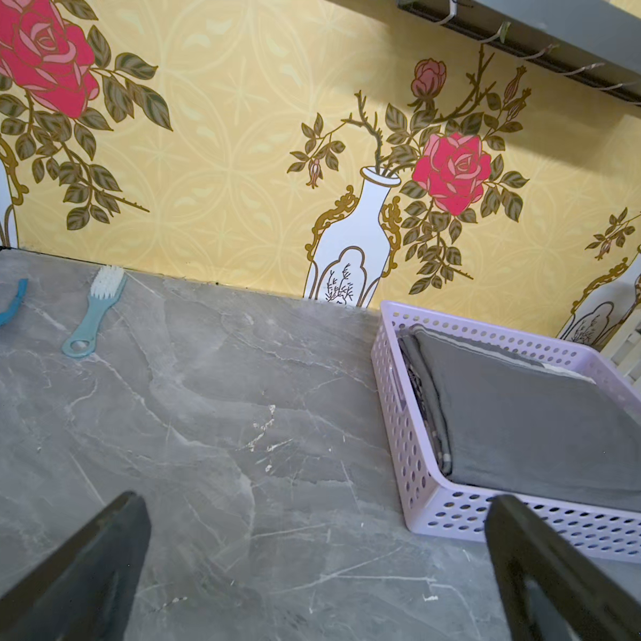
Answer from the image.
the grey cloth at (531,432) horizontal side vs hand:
right
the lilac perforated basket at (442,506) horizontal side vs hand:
right
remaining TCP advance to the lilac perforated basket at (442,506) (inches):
5.1
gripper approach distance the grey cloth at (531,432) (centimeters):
21.0
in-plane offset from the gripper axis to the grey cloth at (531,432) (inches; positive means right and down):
[8.8, 7.1]
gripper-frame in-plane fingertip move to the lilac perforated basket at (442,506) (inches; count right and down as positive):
[4.2, 6.9]
